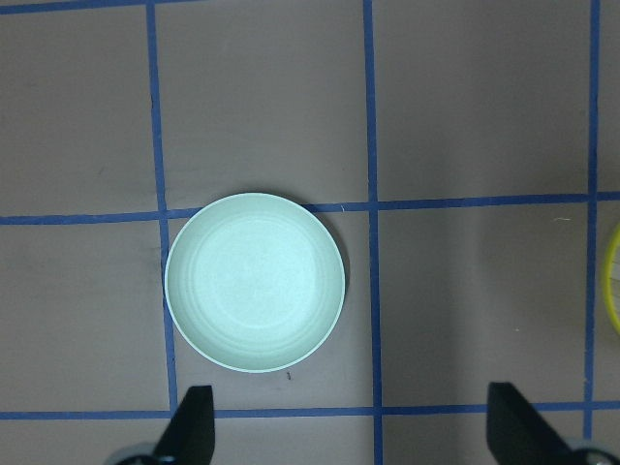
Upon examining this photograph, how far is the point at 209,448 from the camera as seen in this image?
0.14 meters

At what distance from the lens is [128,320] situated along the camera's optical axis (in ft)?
1.74

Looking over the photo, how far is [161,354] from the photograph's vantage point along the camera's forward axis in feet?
1.75

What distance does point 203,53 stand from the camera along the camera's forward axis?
0.50 metres

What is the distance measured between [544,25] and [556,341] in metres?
0.35

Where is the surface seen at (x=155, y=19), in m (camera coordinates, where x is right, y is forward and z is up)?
(-0.179, 0.503, 0.239)

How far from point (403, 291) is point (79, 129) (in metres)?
0.42

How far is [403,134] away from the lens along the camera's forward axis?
50.2cm

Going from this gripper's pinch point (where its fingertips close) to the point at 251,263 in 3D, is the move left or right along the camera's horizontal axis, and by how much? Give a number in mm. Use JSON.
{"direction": "left", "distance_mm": 84}

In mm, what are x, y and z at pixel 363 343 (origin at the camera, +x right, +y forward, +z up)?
(58, 521, -130)

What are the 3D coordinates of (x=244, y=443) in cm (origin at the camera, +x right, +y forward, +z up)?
(-8.4, 53.7, -25.4)

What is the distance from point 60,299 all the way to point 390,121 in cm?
43.9

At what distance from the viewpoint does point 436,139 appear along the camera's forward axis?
0.50 metres

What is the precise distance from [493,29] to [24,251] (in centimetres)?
59.4

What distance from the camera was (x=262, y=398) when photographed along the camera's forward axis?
1.744ft

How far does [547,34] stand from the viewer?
487 mm

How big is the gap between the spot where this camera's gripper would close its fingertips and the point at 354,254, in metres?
0.36

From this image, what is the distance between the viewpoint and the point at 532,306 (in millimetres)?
510

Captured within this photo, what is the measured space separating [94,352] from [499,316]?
1.568 ft

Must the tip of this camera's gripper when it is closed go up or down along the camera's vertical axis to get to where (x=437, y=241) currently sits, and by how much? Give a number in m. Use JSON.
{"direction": "up", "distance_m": 0.047}

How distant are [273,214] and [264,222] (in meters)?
0.01

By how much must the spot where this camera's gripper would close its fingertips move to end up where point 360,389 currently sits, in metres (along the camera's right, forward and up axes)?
(0.043, 0.365, -0.127)

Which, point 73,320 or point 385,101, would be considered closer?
point 385,101
